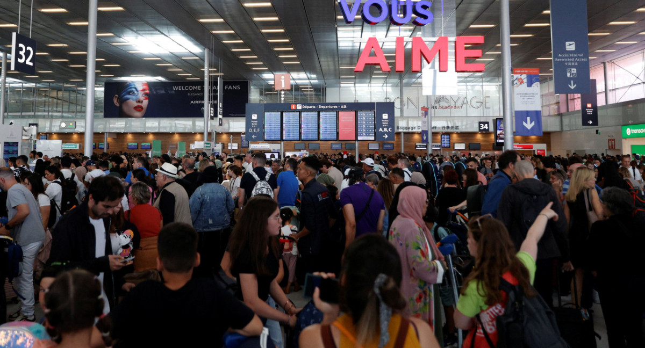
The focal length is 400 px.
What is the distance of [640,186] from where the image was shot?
6.93 meters

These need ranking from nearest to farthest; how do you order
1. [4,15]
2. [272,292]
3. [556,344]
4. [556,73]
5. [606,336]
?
[556,344] < [272,292] < [606,336] < [556,73] < [4,15]

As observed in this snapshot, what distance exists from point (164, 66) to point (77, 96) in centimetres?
1164

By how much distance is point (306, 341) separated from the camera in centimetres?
135

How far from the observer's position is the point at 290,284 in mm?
5609

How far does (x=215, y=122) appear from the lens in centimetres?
2672

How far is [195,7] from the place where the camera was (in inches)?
543

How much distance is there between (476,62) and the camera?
22.9 meters

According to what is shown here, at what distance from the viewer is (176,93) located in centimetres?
2541

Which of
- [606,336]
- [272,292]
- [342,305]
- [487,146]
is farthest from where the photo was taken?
[487,146]

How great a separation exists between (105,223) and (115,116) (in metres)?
24.8

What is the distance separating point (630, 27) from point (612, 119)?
20.9ft

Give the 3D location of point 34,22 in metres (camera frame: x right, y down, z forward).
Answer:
(-11.09, -5.84, 15.45)

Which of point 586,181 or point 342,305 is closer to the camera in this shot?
point 342,305

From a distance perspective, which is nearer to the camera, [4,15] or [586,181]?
[586,181]

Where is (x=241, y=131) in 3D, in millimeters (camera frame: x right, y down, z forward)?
(-5428, -2868, 26969)

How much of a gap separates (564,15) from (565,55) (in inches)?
35.3

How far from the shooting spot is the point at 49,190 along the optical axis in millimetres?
5359

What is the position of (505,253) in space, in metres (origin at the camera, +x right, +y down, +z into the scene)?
(0.96, 0.42, 2.12)

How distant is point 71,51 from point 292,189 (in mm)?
19117

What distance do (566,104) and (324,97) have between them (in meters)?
16.4

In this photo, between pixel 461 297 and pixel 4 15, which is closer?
pixel 461 297

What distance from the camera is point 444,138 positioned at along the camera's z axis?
27.7 m
